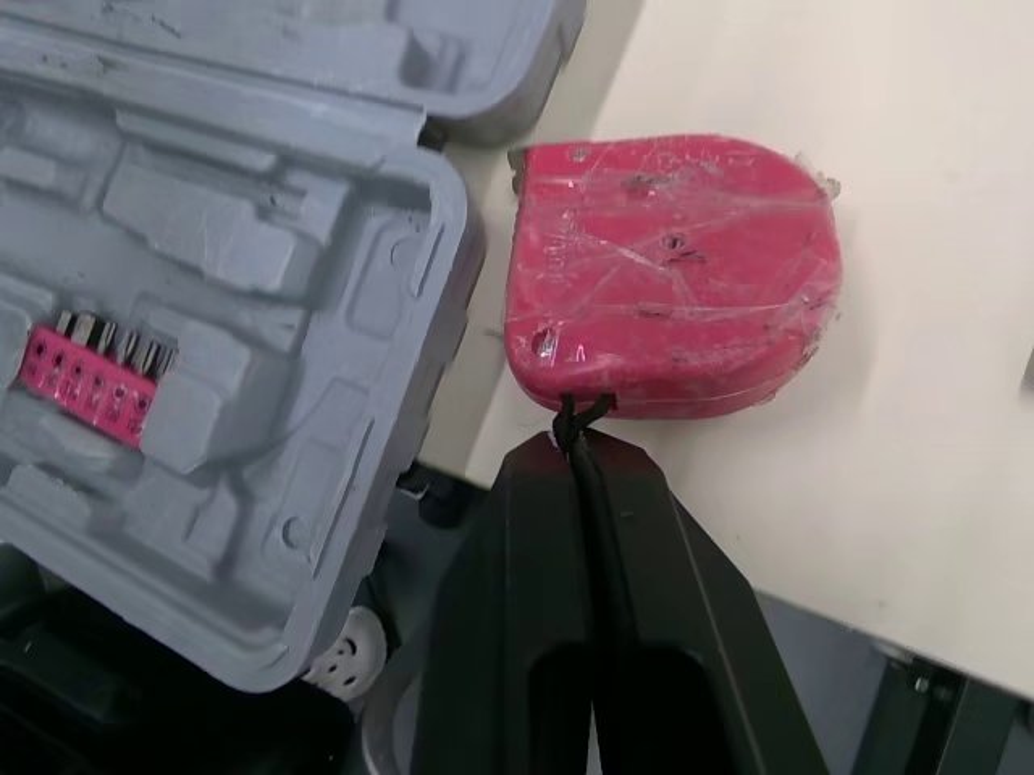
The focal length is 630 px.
Give your best guess for how wide the red tape measure is.
A: 55mm
B: 25mm
-> A
